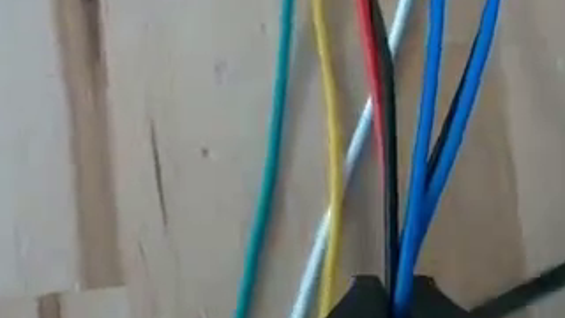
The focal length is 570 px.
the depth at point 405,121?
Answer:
approx. 0.130 m
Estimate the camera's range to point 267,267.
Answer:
approx. 0.129 m
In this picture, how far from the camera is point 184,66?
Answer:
approx. 0.135 m
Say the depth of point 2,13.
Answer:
approx. 0.138 m
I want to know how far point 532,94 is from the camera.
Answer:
approx. 0.129 m
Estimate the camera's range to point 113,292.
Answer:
approx. 0.130 m
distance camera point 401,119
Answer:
approx. 0.130 m
